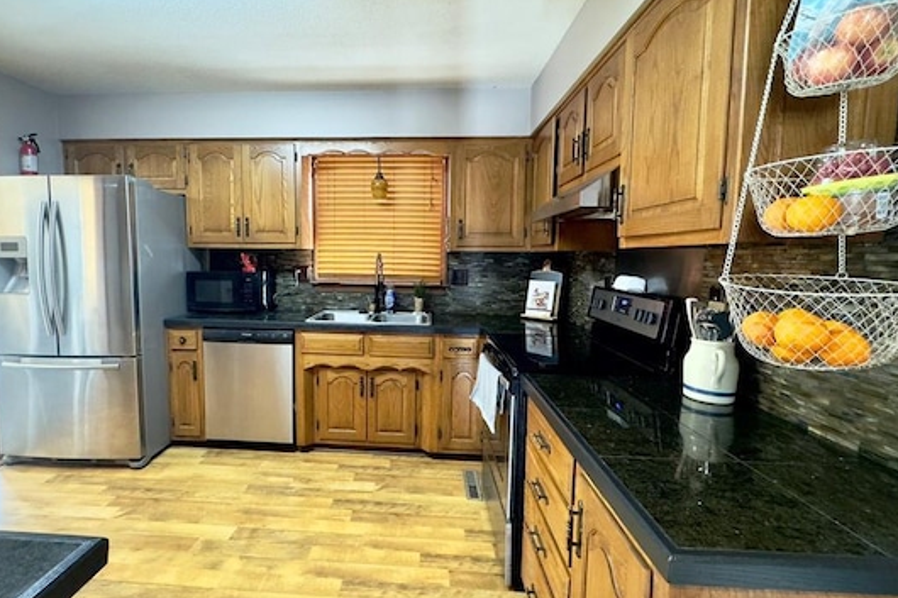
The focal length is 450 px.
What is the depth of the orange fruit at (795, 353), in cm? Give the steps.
Edge pixels: (770, 350), (812, 358)
True span ≈ 8.6 cm
Apparent span = √((812 − 770)² + (358 − 350)²) = 43 px
Distance = focal length × true span ÷ apparent span = 450 × 8.6 ÷ 43 = 90.0 cm
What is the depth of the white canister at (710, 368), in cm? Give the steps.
Edge pixels: (710, 340), (710, 405)
True span ≈ 18.8 cm
Apparent span = 405 − 340 = 65 px
Distance = focal length × true span ÷ apparent span = 450 × 18.8 ÷ 65 = 130.2 cm
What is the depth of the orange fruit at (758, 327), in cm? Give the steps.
Edge pixels: (762, 310), (762, 348)
True span ≈ 8.0 cm
Apparent span = 348 − 310 = 38 px
Distance = focal length × true span ÷ apparent span = 450 × 8.0 ÷ 38 = 94.7 cm
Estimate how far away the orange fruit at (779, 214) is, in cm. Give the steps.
Edge pixels: (764, 227), (796, 199)
True span ≈ 8.6 cm
Apparent span = √((796 − 764)² + (227 − 199)²) = 43 px
Distance = focal length × true span ÷ apparent span = 450 × 8.6 ÷ 43 = 90.0 cm
